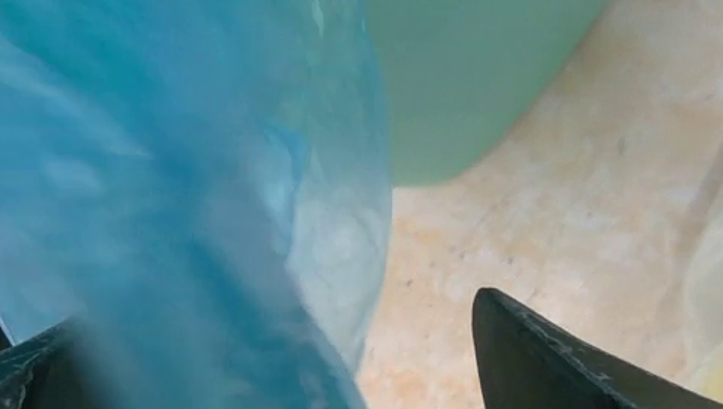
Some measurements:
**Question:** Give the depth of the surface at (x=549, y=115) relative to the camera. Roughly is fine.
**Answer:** Its depth is about 14in.

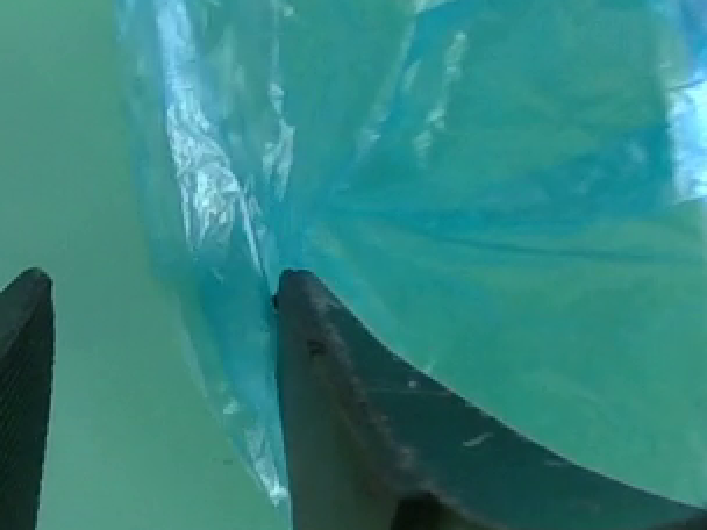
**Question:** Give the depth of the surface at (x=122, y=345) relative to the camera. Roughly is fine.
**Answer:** Its depth is about 7in.

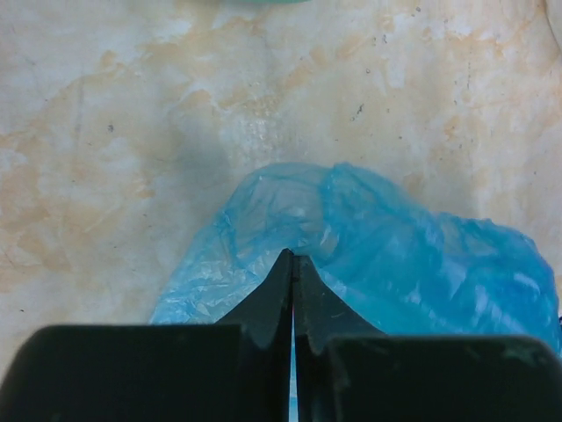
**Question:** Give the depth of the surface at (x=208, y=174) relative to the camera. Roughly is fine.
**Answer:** Its depth is about 7in.

